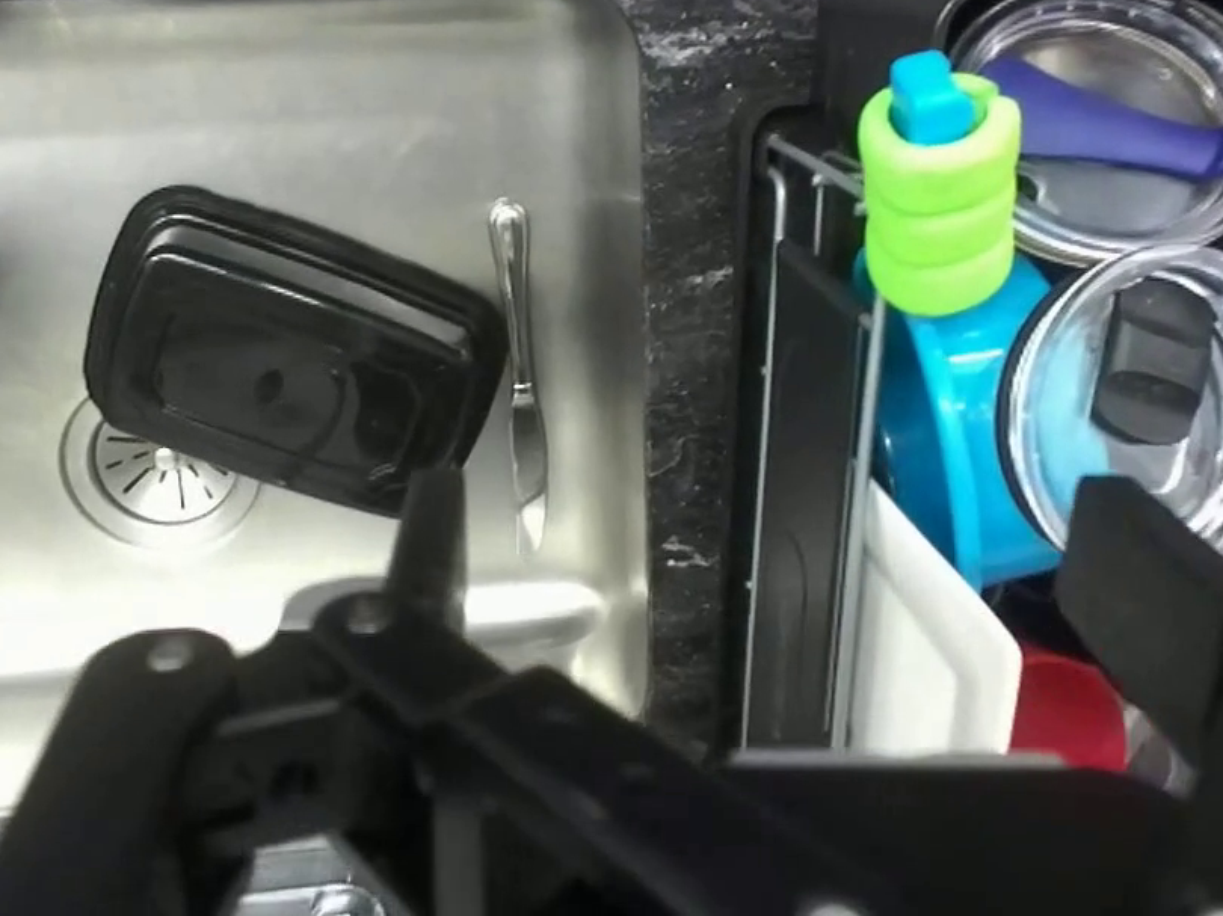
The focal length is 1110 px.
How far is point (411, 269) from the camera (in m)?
0.615
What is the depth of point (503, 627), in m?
0.716
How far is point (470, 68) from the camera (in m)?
0.591
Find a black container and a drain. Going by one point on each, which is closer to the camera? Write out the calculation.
Black container: at (296, 355), depth ≈ 59.4 cm
Drain: at (154, 495), depth ≈ 67.4 cm
Depths: 59.4 < 67.4
Closer to the camera: black container
